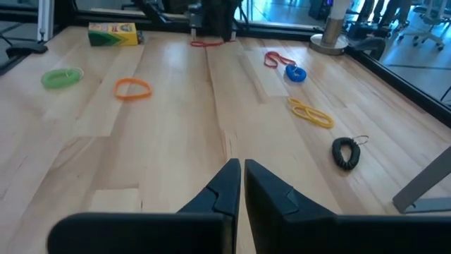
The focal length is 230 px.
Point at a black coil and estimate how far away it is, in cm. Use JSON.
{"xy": [348, 165], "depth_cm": 27.0}
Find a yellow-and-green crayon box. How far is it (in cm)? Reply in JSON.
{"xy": [107, 34], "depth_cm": 47.8}
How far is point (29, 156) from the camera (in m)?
0.241
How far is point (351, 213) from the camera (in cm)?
22.8
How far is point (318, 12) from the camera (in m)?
4.311
